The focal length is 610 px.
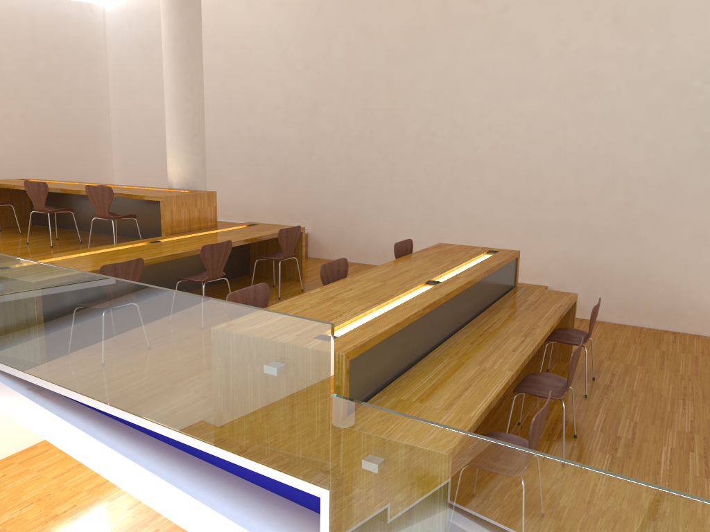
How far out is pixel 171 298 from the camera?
3124 mm

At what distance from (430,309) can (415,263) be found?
3.95 ft

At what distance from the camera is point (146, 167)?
9421mm

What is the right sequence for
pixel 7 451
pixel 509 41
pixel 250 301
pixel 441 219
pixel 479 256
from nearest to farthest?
pixel 250 301 → pixel 479 256 → pixel 509 41 → pixel 441 219 → pixel 7 451

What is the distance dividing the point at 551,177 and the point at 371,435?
189 inches

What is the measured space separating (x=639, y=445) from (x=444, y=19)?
4973 millimetres

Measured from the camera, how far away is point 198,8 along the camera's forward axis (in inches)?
261

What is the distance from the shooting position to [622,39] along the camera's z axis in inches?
239

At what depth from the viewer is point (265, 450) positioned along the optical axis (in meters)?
2.93

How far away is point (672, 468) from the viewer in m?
3.59

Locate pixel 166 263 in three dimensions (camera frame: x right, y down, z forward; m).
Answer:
(-1.83, -0.02, 5.95)

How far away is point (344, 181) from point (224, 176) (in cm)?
196

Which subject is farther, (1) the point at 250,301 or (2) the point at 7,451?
(2) the point at 7,451

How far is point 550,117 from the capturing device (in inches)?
256

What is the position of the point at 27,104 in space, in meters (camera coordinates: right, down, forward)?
(-4.48, -2.20, 8.41)

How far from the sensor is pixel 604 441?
3.90 metres

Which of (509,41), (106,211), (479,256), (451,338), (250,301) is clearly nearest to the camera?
(250,301)

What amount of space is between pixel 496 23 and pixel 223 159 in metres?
4.12

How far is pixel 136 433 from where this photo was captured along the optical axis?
372cm

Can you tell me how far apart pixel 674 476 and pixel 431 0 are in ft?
18.0

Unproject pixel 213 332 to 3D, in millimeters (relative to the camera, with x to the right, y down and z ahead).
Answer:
(-691, 326, 2996)

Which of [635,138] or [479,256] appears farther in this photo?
[635,138]

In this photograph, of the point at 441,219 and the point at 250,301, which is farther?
the point at 441,219
